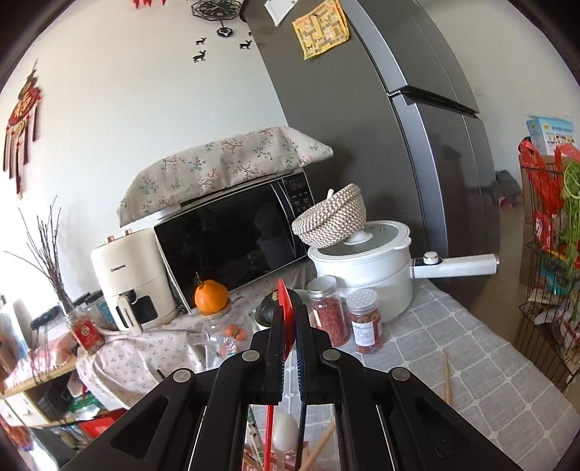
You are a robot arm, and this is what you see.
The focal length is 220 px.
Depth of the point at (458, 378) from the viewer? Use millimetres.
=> 244 millimetres
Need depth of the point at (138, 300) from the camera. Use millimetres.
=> 517 millimetres
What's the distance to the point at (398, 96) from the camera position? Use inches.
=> 16.2 inches
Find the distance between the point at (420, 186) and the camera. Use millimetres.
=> 496 millimetres
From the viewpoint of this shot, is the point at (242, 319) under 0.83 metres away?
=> Yes
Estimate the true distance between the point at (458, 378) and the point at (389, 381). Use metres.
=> 0.336 metres
